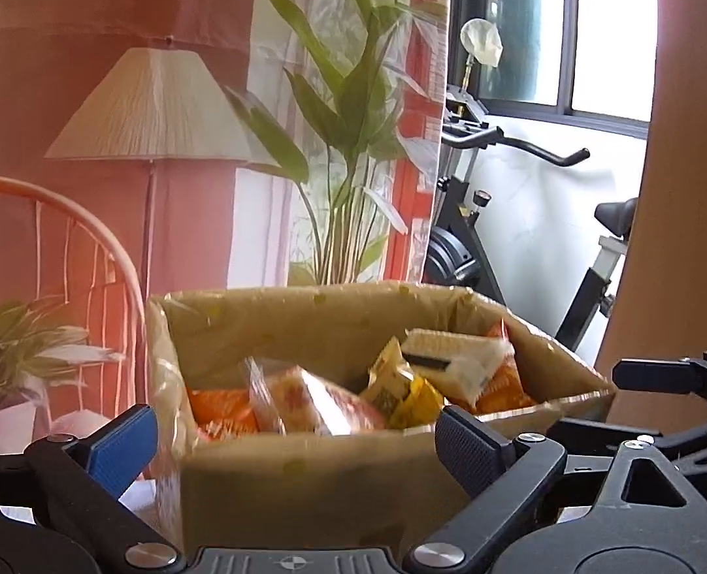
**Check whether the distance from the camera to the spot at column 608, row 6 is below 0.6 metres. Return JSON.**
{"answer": false}

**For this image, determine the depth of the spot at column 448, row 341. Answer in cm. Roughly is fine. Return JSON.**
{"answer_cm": 37}

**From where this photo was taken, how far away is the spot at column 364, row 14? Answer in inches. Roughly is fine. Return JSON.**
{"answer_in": 23}

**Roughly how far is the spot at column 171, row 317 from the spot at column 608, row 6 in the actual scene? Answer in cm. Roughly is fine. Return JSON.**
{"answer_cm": 169}

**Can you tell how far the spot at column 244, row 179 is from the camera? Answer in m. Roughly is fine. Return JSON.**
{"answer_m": 0.55}

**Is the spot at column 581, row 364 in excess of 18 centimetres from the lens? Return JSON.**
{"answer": true}

